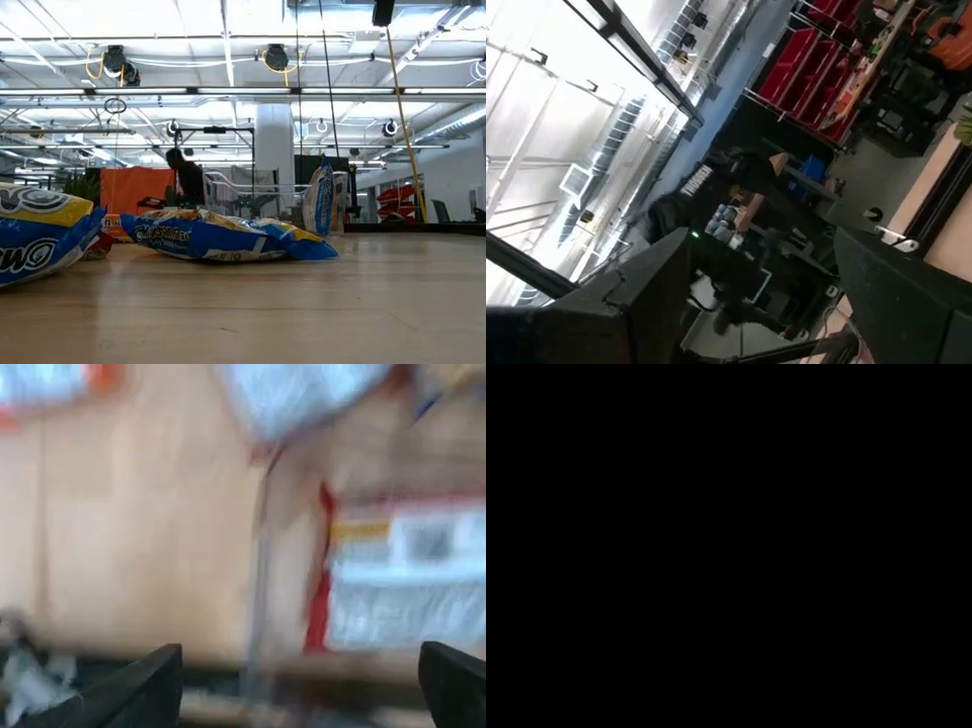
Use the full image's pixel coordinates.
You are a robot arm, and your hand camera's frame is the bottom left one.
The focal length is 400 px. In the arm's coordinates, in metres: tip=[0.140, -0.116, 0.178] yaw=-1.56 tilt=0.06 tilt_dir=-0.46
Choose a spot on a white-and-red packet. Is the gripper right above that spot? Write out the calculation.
White-and-red packet: pixel (423, 573)
Spot straight below the gripper: (279, 539)
Offset right in the picture ≈ 0.087 m
Offset up in the picture ≈ -0.014 m
Picture right, in the arm's axes = (cos(yaw), sin(yaw)) = (cos(-1.56), sin(-1.56)) = (0.011, -1.000)
Picture up, in the arm's axes = (-sin(yaw), cos(yaw)) = (1.000, 0.011)
Move = offset right × picture right + offset up × picture up = 0.087 × (0.011, -1.000) + (-0.014) × (1.000, 0.011) = (-0.013, -0.087) m
Target = tip + move = (0.140, -0.116) + (-0.013, -0.087) = (0.127, -0.203) m
Length of the move = √((-0.013)² + (-0.087)²) = 0.088 m
Lined up (within 0.02 m)? 0.088 ≥ 0.02, so no
